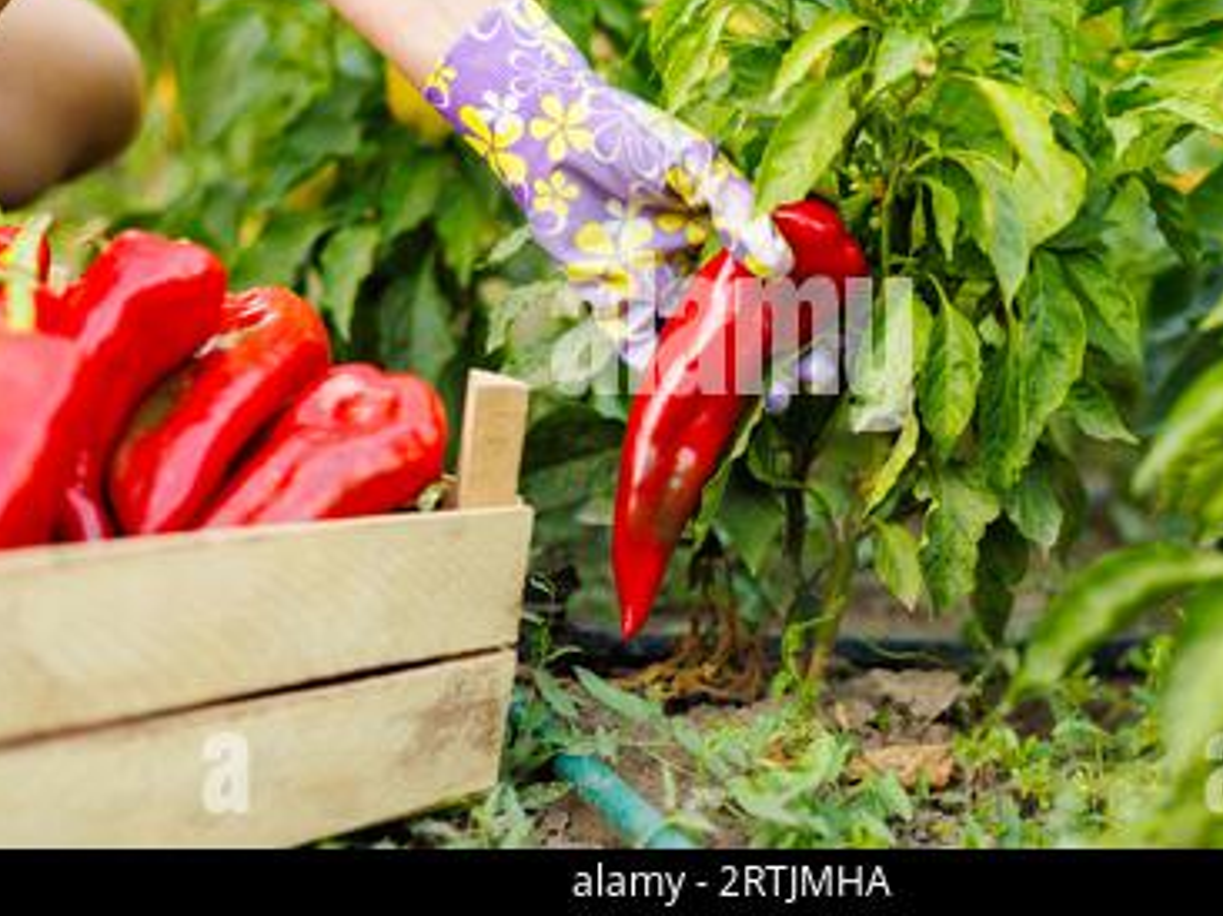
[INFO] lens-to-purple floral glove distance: 1.18 meters
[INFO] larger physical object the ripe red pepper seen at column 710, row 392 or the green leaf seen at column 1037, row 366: the ripe red pepper
